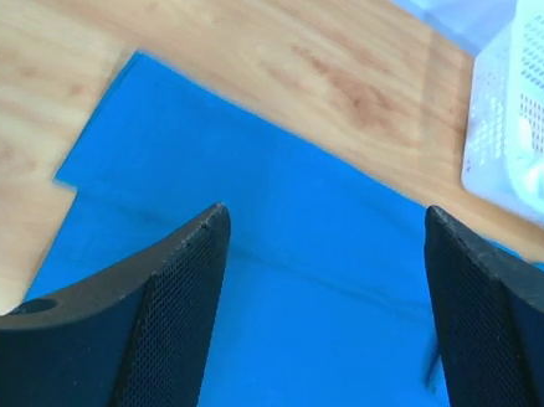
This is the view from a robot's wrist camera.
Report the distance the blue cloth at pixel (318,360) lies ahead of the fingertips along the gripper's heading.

2.1 in

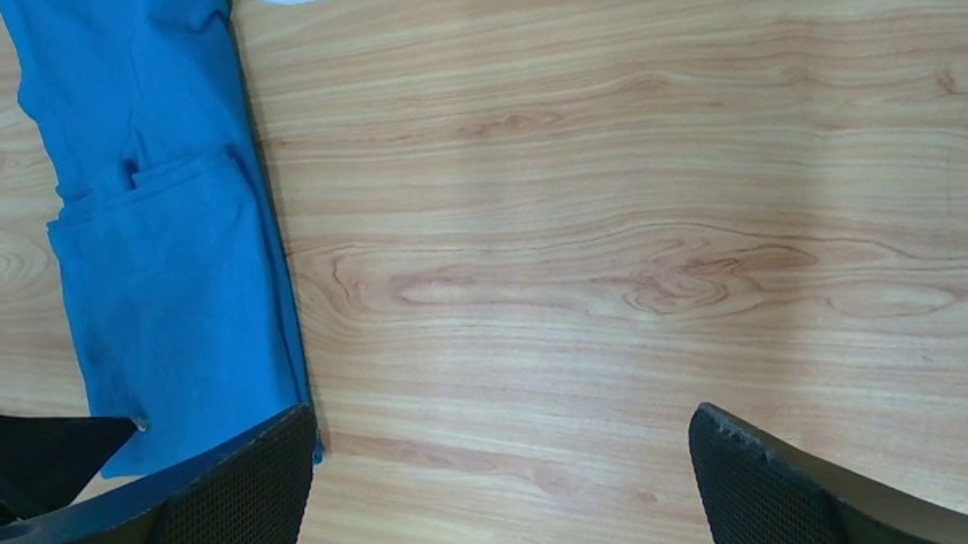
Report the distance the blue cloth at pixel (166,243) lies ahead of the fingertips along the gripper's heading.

8.2 in

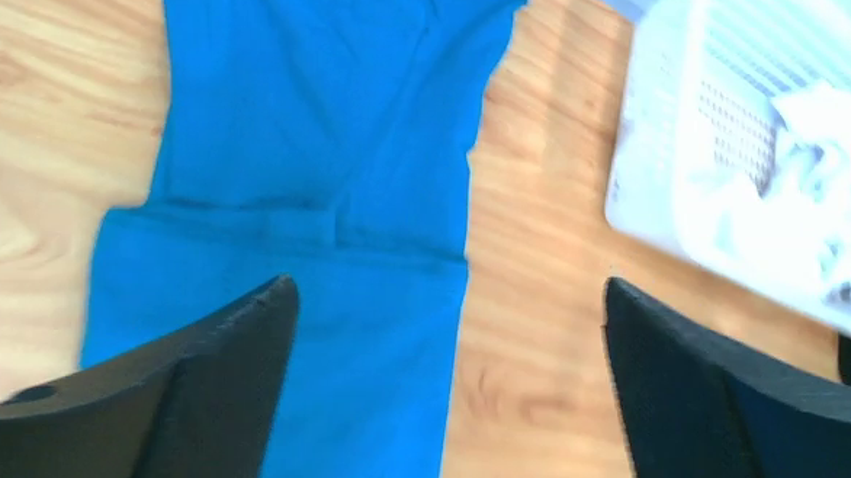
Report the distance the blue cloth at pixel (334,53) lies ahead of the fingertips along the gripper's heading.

8.7 in

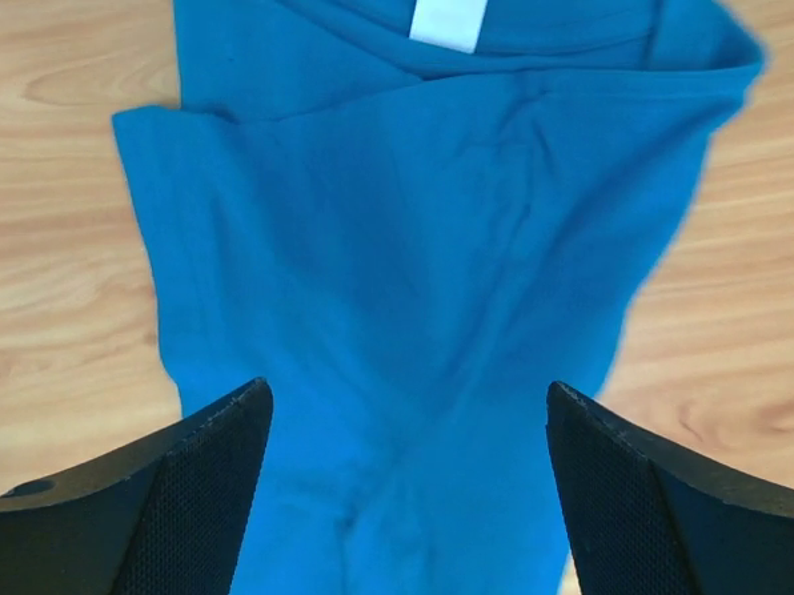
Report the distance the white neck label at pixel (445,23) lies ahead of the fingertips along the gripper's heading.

5.1 in

